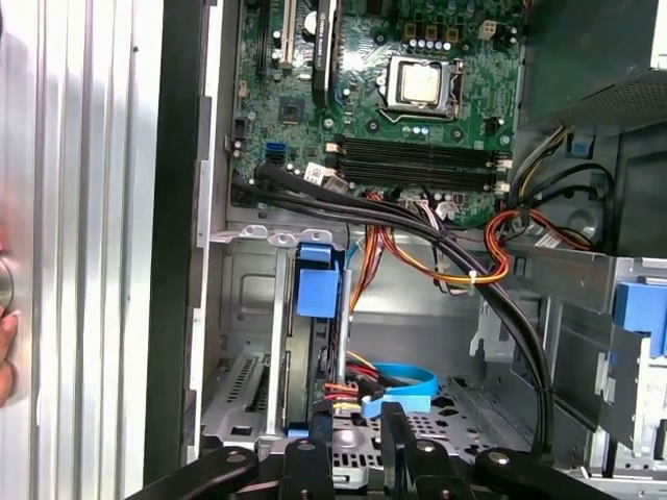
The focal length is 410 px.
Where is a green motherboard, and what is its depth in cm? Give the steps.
Location: (460, 47)
Edge pixels: (235, 94), (513, 113)
Span in pixels = sqrt((513 - 235)^2 + (113 - 94)^2) = 279 px
True span ≈ 24.5 cm
Distance = focal length * true span / span in pixels = 410 * 24.5 / 279 = 36.0 cm
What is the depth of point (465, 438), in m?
0.29
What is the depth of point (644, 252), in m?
0.34
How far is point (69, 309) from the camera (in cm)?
37.9
